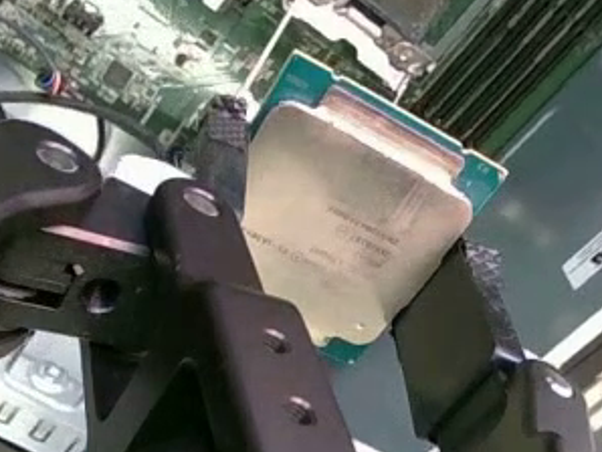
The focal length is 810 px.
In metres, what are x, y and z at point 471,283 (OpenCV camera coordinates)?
(0.030, 0.010, 0.144)

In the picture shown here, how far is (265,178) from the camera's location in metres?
0.143

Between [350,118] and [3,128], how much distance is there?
60mm

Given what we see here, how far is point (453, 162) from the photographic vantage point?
0.473 feet

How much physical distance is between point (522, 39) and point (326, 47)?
85 mm

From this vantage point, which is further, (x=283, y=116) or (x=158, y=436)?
(x=283, y=116)

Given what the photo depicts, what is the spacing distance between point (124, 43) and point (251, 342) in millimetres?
301

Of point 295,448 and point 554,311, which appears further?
point 554,311

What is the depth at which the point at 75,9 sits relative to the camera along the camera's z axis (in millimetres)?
351

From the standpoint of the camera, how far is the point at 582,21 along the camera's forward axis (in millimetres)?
353

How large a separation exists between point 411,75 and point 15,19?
17.6 cm

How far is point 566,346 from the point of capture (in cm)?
25.6

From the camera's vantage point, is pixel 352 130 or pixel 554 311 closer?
pixel 352 130

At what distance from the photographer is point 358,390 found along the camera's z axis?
36.5cm

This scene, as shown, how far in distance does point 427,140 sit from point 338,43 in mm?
225

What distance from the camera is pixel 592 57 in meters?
0.362

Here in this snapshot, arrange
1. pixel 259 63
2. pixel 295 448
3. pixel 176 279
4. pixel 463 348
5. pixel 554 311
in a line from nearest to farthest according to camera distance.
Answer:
pixel 295 448 → pixel 176 279 → pixel 463 348 → pixel 554 311 → pixel 259 63

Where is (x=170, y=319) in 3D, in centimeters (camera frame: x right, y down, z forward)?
(-1.5, 1.1, 9.3)

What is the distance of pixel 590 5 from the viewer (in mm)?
350

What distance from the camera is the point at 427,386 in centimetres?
14.2

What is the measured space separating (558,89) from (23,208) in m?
0.320

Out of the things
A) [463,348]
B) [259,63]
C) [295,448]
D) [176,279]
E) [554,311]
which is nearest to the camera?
[295,448]

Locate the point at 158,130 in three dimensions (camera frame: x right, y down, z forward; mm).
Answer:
(-67, -45, 380)
